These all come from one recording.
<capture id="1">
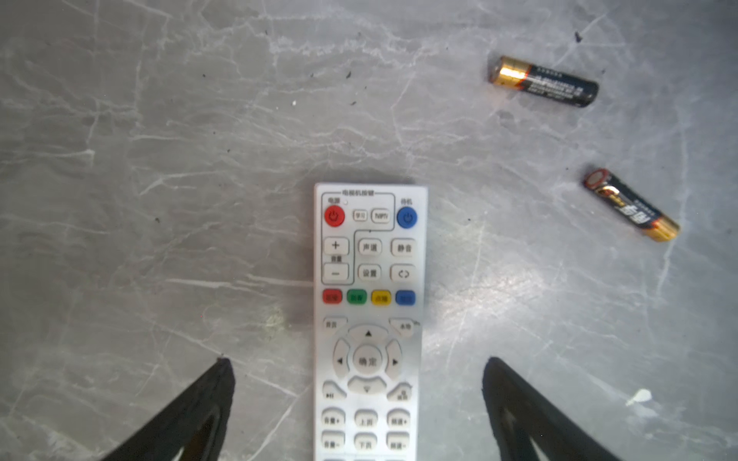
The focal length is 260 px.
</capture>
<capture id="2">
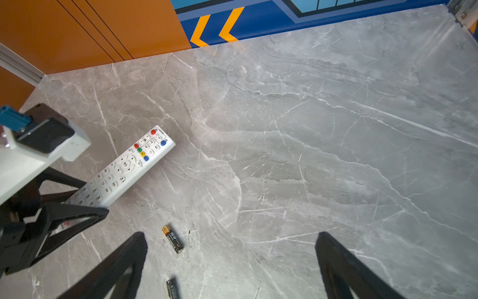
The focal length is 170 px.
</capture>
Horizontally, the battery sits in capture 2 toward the left.
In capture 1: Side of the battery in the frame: right.
